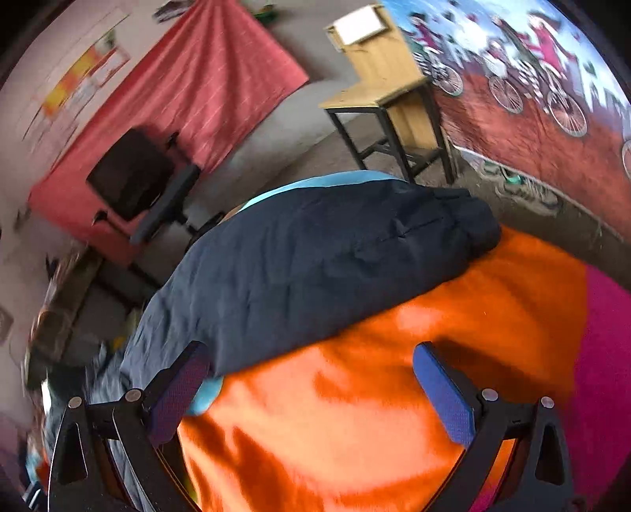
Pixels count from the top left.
### When you look at this photo, can you tell me which of the two, the point at (145, 200) or the point at (189, 202), is positioned farther away from the camera that took it?
the point at (189, 202)

### How far back from the point at (206, 90) is the point at (196, 201) along the optical axis?
The point at (196, 201) is 40 cm farther back.

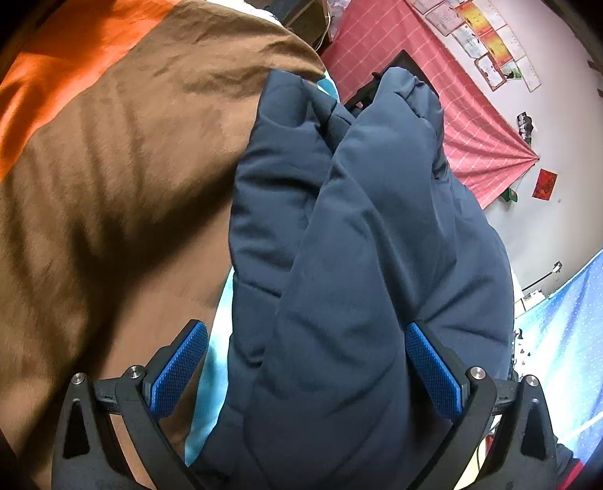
### When you look at this photo, can you tell me which of the two, the point at (153, 128) or the point at (327, 54), is positioned farther away from the camera that took it?
the point at (327, 54)

### How far back from the point at (393, 129) is the point at (476, 133) along the optical axis?
The point at (476, 133) is 112 cm farther back.

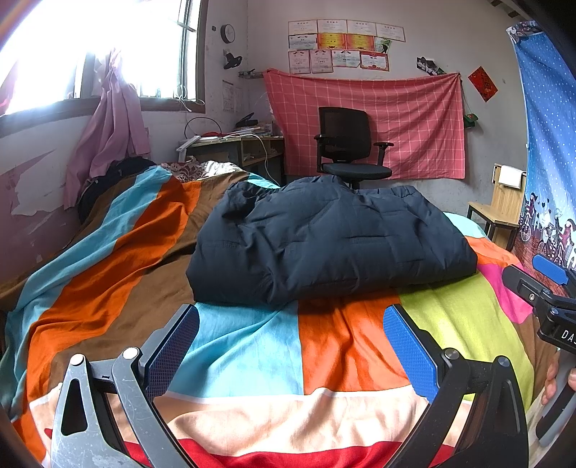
### When you look at this photo, can you tell me which of the two, the point at (255, 98) or the point at (440, 257), is positioned farther away from the camera that took it?
the point at (255, 98)

### How far back from the point at (314, 235) is the point at (333, 126) along the optical axis?
The point at (333, 126) is 125 cm farther back.

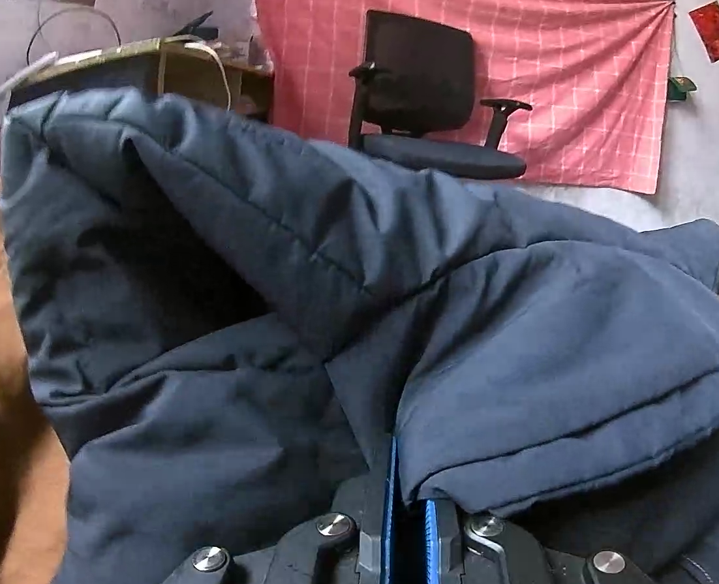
### When you look at this photo, can you tell me which of the two, the point at (404, 265) or the point at (501, 126), is positioned farther away from the camera that took it?
the point at (501, 126)

### How far back from the point at (464, 13) is the point at (584, 129) along the optical axis?
The point at (584, 129) is 23 cm farther back.

